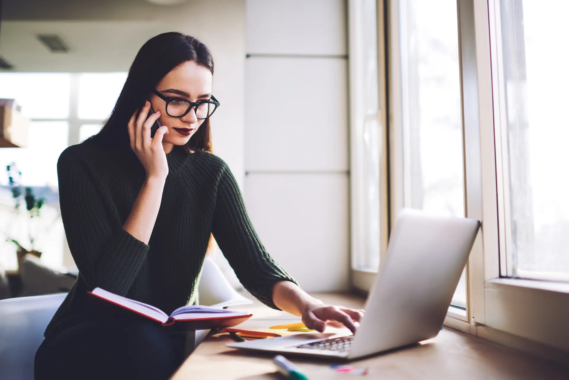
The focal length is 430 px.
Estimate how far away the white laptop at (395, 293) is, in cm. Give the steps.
Edges: (227, 345), (478, 222)
Real size ≈ 42.7 cm
Size in pixels = √((478 − 227)² + (345 − 222)²) = 280 px
Distance from the camera = focal length × real size ÷ size in pixels = 430 × 42.7 ÷ 280 = 65.6 cm
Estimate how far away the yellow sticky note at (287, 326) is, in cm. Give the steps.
Edges: (269, 327), (304, 324)
Real size ≈ 7.8 cm
Size in pixels = √((304 − 269)² + (327 − 324)²) = 35 px
Distance from the camera = focal length × real size ÷ size in pixels = 430 × 7.8 ÷ 35 = 95.8 cm
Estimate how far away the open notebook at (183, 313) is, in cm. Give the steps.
Edges: (89, 293), (248, 318)
Real size ≈ 30.0 cm
Size in pixels = √((248 − 89)² + (318 − 293)²) = 161 px
Distance from the camera = focal length × real size ÷ size in pixels = 430 × 30.0 ÷ 161 = 80.1 cm
